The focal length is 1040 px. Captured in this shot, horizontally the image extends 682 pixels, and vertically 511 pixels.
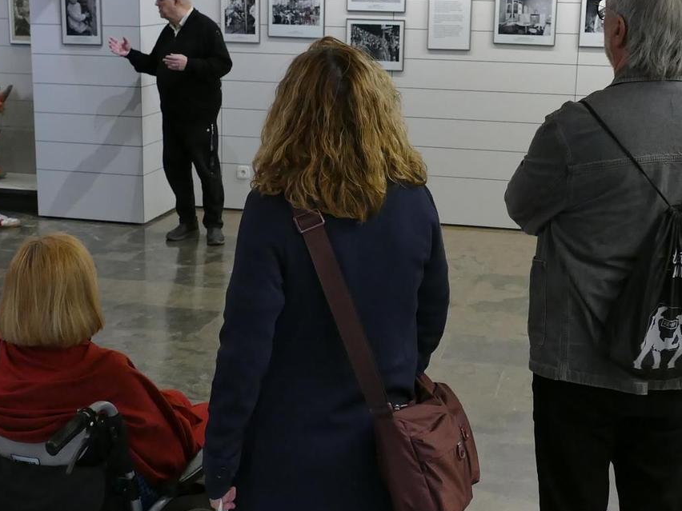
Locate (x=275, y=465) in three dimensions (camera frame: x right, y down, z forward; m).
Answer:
(-0.13, 0.41, 2.03)

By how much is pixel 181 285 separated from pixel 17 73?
3.21 metres

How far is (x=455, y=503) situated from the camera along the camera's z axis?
207 centimetres

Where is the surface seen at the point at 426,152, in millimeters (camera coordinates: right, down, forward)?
(666, -812, 8165)

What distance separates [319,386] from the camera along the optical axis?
2.00 meters

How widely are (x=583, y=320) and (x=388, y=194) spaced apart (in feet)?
1.83

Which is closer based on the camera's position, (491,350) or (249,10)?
(491,350)

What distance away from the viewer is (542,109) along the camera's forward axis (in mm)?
7849

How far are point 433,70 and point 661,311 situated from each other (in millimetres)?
6018

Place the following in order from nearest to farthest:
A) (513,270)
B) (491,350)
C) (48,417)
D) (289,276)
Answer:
(289,276) < (48,417) < (491,350) < (513,270)

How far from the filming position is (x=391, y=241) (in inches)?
78.2

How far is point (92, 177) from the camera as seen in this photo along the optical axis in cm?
788

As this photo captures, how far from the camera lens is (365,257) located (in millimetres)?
1960

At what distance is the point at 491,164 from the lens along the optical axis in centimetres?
801

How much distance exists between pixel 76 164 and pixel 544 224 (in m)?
6.16

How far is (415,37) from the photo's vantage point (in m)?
7.93

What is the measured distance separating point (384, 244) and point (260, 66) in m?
6.44

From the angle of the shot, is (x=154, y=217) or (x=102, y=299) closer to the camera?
(x=102, y=299)

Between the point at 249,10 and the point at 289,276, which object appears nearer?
the point at 289,276

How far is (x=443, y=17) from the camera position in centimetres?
781

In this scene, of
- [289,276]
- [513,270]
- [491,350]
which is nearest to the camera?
[289,276]

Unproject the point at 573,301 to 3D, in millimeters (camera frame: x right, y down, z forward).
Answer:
(499, 99, 2254)

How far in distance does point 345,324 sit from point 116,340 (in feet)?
11.7
